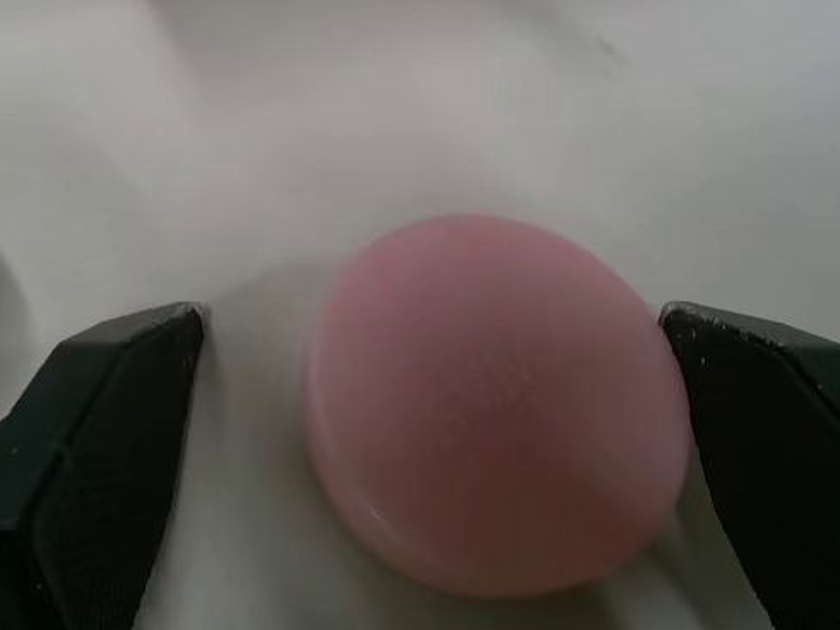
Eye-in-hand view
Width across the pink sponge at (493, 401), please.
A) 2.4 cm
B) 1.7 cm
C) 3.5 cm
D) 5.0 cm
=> D)
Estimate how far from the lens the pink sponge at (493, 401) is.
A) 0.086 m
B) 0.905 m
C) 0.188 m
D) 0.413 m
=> A)
